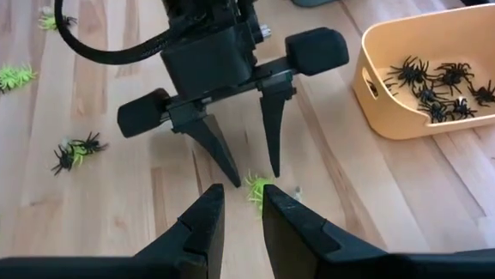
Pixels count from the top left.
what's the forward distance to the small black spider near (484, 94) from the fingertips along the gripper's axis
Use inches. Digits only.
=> 7.1
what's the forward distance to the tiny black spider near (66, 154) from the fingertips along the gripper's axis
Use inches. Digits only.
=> 6.7
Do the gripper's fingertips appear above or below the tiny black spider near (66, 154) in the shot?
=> Below.
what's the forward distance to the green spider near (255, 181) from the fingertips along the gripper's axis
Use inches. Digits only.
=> 5.4
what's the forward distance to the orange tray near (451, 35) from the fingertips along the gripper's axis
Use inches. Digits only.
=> 8.0
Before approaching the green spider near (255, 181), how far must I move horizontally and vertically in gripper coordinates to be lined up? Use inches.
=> right by 0.8 / down by 2.4
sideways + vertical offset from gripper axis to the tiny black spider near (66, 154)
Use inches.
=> left by 6.8 / down by 1.9
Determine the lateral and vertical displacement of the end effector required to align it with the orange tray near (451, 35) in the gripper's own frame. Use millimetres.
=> right by 217 / up by 67
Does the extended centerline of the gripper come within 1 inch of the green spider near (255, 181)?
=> No.
